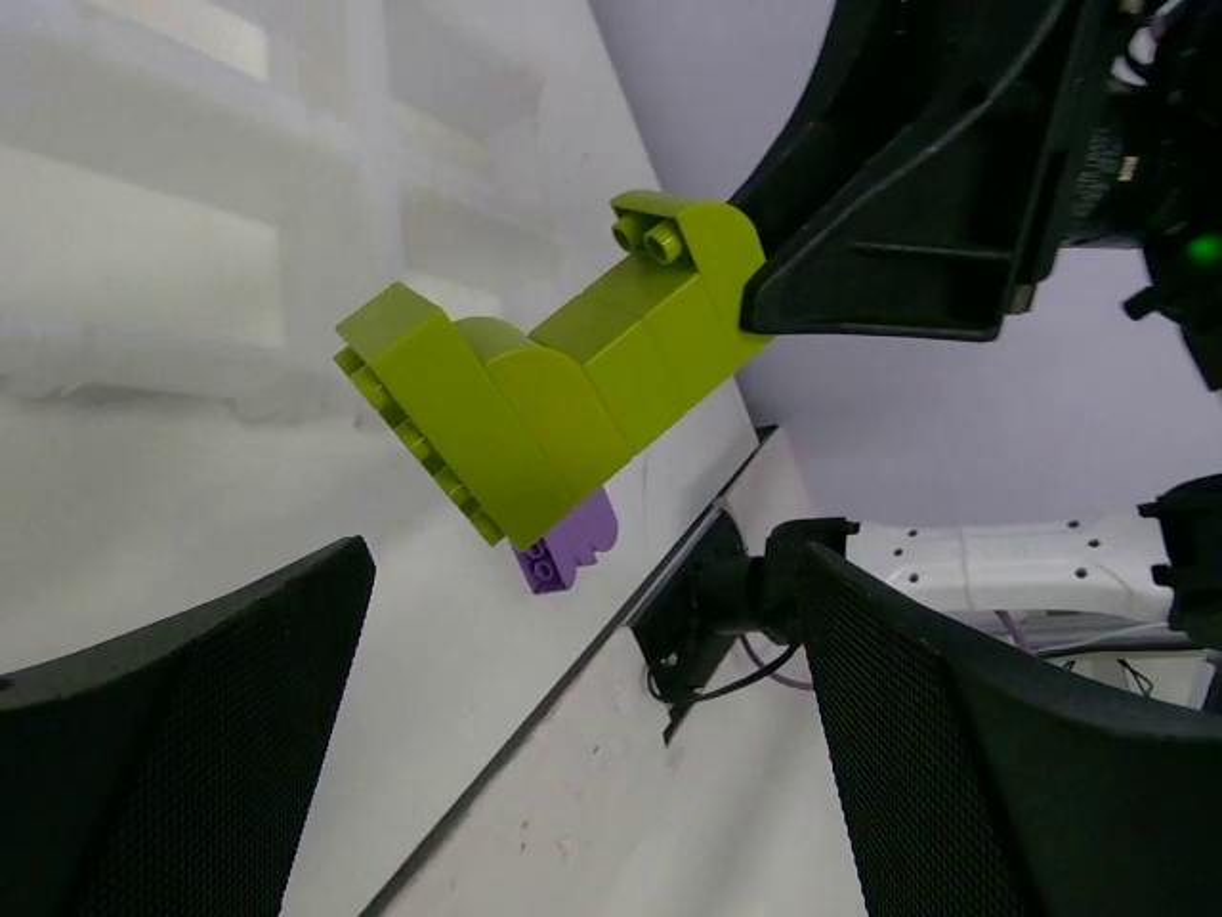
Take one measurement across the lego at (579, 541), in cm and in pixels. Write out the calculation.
Physical size ≈ 8.0 cm
Endpoints: (527, 583), (614, 515)
Apparent size = √((614 - 527)² + (583 - 515)²) = 110 px
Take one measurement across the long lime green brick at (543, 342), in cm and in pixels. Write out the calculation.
Physical size ≈ 8.9 cm
Endpoints: (413, 454), (708, 203)
Apparent size = √((708 - 413)² + (454 - 203)²) = 387 px
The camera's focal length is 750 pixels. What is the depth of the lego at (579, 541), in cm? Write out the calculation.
Distance from the camera = focal length × physical size / apparent size = 750 × 8.0 / 110 = 54.5 cm
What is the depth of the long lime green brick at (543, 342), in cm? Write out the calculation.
Distance from the camera = focal length × physical size / apparent size = 750 × 8.9 / 387 = 17.2 cm
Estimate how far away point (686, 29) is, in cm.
71.5
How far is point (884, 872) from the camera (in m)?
0.10
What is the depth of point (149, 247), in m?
0.34
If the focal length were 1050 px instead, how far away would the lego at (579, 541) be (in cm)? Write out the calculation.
Distance from the camera = focal length × physical size / apparent size = 1050 × 8.0 / 110 = 76.4 cm
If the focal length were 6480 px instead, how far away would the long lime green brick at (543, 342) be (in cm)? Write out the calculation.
Distance from the camera = focal length × physical size / apparent size = 6480 × 8.9 / 387 = 149.0 cm
